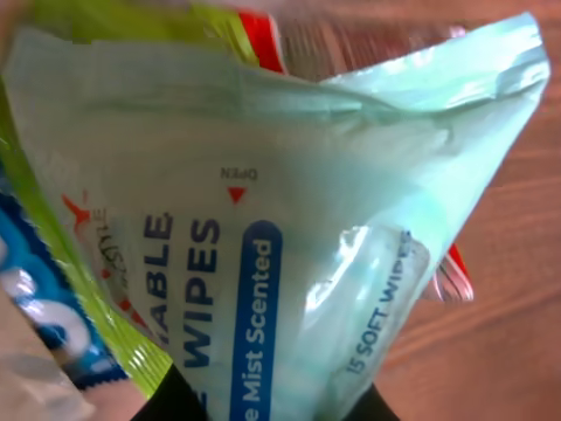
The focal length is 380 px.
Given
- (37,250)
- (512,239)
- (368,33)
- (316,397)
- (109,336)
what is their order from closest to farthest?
(316,397) < (37,250) < (109,336) < (368,33) < (512,239)

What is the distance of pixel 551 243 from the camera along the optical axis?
9.03 inches

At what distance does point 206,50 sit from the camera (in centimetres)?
10.9

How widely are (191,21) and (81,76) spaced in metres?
0.04

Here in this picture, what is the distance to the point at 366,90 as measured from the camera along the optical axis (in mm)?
138

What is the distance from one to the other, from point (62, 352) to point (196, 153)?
74mm

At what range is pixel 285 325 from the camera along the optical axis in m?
0.07

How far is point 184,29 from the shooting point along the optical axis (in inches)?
4.27

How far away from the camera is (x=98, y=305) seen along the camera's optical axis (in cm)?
11.4

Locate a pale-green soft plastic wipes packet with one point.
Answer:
[271, 234]

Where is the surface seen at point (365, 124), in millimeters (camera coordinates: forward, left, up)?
(130, -29, 29)

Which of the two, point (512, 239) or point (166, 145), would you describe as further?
point (512, 239)

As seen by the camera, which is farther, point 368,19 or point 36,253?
point 368,19

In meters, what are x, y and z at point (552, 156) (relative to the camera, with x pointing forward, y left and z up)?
(0.198, -0.137, 0.028)

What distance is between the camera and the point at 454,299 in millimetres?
225

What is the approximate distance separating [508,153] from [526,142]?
0.01m

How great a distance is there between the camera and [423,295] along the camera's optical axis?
0.705 feet

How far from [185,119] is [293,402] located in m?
0.08
